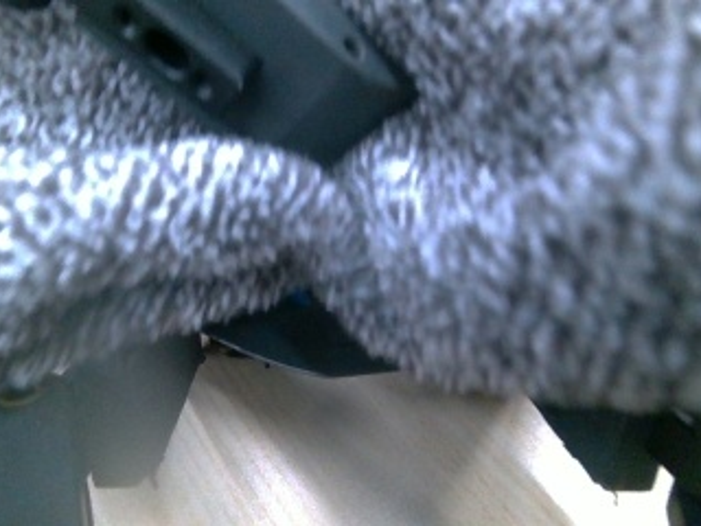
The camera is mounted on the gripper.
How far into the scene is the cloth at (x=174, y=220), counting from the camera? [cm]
about 3.9 cm
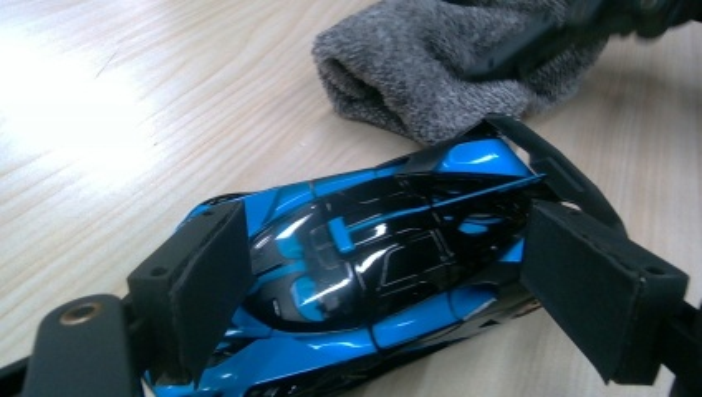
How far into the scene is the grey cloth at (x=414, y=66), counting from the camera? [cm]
about 15.6 cm
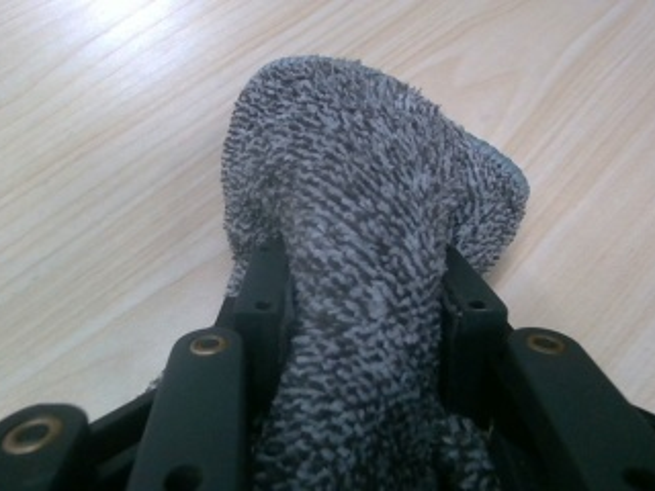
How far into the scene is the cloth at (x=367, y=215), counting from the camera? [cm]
about 7.6 cm
